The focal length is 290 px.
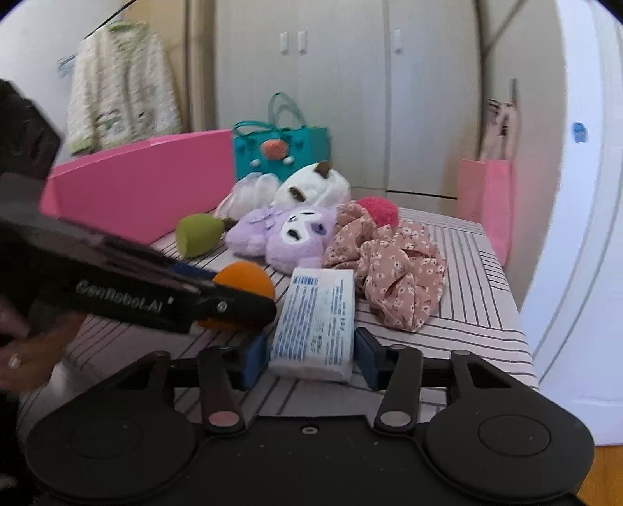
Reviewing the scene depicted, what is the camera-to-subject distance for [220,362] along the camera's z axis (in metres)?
0.086

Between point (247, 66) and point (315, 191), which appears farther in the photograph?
point (247, 66)

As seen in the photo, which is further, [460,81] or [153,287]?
[460,81]

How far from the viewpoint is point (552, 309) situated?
43.4 centimetres

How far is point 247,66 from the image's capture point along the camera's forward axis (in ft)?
3.098

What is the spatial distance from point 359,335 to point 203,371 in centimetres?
7.7

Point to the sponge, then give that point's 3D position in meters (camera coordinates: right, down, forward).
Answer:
(245, 278), at (-0.038, 0.005, 0.174)

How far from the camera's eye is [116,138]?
0.926 meters

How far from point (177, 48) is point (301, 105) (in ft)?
2.567

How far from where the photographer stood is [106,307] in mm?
83

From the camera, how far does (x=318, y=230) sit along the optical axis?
243mm

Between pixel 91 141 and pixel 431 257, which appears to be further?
pixel 91 141

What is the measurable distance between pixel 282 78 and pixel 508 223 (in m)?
0.936

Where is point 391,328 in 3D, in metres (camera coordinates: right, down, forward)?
(0.054, 0.038, 0.183)

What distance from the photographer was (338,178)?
0.990 feet

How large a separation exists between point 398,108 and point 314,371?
3.457 feet

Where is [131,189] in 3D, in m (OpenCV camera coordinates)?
(-0.187, -0.086, 0.256)

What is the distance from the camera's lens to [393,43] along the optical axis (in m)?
0.778
